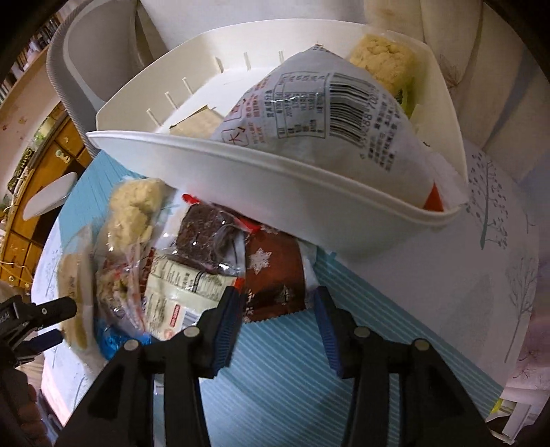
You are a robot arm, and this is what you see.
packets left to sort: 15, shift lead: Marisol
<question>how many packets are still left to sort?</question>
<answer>There are 15 packets left to sort.</answer>
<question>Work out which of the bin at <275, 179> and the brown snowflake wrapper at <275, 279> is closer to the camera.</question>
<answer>bin</answer>
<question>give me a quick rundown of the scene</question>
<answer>A white open bin with a few packages in it sits at the top of the view, over a table with a blue covering. Several small wrapped packets are piled on the table just below and left of it. Dark gripper parts show along the bottom, and there's wooden furniture with drawers at the left.</answer>
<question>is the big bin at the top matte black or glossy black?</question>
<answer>White</answer>
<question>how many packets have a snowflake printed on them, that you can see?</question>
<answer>I can see one packet with a snowflake on it.</answer>
